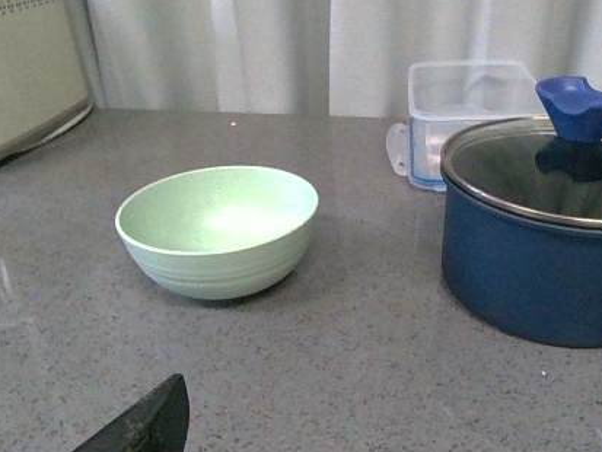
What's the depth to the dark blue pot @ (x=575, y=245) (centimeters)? Roughly 29.0 centimeters from the viewpoint.
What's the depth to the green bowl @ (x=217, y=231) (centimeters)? Roughly 45.3 centimeters from the viewpoint.
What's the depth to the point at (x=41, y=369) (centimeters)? Roughly 34.9 centimeters from the viewpoint.
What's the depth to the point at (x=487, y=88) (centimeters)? Roughly 68.9 centimeters from the viewpoint.
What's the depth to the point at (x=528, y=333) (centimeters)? Roughly 33.3 centimeters from the viewpoint.
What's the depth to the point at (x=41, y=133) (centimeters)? Roughly 69.2 centimeters from the viewpoint.
